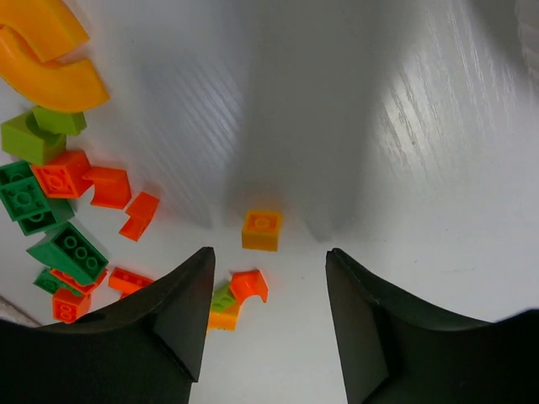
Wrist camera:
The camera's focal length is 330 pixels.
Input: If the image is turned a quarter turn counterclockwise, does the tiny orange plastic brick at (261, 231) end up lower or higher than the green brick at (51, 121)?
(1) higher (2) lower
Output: 1
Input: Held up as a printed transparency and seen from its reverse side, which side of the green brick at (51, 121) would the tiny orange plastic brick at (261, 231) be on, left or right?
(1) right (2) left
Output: 2
